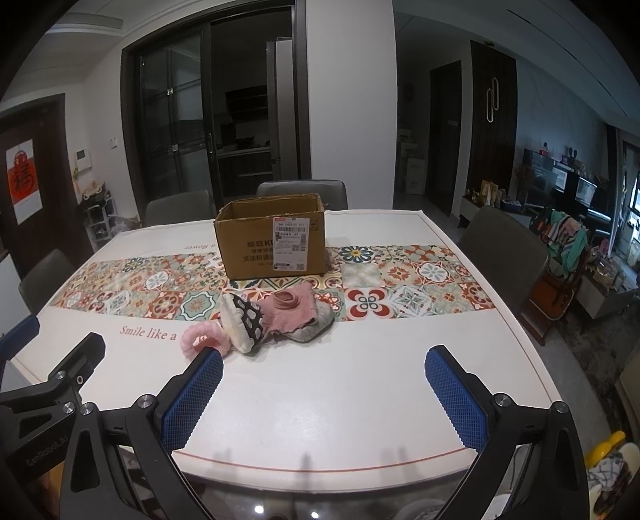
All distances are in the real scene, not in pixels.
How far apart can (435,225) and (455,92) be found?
8.896 ft

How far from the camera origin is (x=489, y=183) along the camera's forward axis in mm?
2012

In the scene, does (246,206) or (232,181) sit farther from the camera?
(232,181)

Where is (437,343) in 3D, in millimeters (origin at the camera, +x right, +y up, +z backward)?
(199, -118, -386)

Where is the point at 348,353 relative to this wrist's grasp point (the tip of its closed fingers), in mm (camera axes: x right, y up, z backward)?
(39, -89, -254)

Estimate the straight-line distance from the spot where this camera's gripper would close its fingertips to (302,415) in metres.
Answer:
0.226

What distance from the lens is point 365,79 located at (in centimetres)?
121.4

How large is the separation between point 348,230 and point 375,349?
0.466 m

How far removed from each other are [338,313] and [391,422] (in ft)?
0.751

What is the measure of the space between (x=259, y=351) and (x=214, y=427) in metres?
0.151

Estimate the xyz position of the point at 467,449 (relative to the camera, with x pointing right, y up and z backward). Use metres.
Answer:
(0.190, -0.230, -0.224)

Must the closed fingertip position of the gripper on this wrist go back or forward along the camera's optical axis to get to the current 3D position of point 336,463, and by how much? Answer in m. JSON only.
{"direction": "forward", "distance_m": 0.106}

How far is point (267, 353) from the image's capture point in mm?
384

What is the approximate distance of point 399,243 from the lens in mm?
689

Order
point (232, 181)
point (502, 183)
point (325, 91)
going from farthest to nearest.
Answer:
point (232, 181) → point (502, 183) → point (325, 91)

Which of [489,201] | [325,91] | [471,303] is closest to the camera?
[471,303]

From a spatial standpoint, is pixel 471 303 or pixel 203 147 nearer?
pixel 471 303

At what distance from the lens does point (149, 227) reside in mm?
936

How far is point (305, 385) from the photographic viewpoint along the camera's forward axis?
0.335 metres

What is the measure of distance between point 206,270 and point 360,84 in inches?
58.64

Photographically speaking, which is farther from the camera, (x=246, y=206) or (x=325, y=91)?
(x=325, y=91)

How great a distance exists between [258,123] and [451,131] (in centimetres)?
278.6

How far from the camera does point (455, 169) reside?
252.2 cm

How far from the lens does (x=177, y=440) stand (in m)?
0.060

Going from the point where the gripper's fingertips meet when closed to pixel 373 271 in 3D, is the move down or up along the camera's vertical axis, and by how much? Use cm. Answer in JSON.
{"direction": "up", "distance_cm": 4.7}

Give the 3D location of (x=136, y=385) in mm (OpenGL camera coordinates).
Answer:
(-324, -191, -305)

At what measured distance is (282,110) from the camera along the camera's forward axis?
4.891ft
